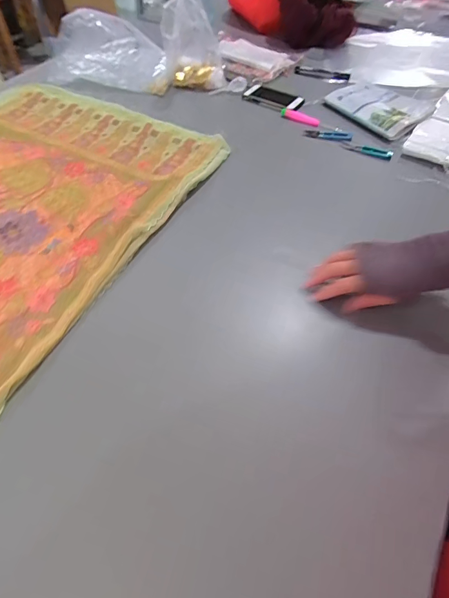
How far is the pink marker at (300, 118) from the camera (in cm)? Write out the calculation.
Edges: (281, 111), (319, 125)
Physical size across the line of sight ≈ 9.3 cm
Size in the image = √((319 − 281)² + (125 − 111)²) = 40 px
Focal length ≈ 360 px
Depth = focal length × physical size / size in the image = 360 × 9.3 / 40 = 83.7 cm
